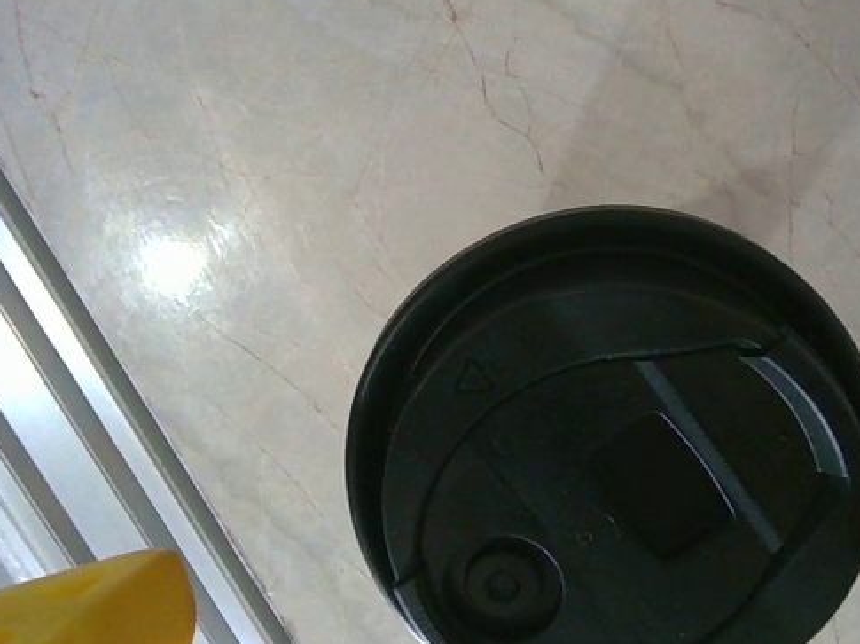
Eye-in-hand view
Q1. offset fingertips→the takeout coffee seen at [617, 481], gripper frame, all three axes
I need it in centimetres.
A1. 1.3 centimetres right / 0.6 centimetres up / 1.4 centimetres forward.

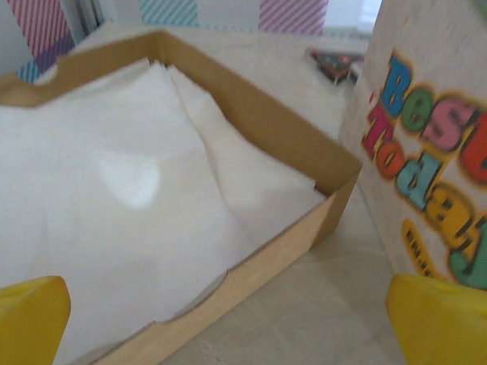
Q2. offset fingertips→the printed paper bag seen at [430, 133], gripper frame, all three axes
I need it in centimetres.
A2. 8.9 centimetres right / 2.8 centimetres up / 6.1 centimetres forward.

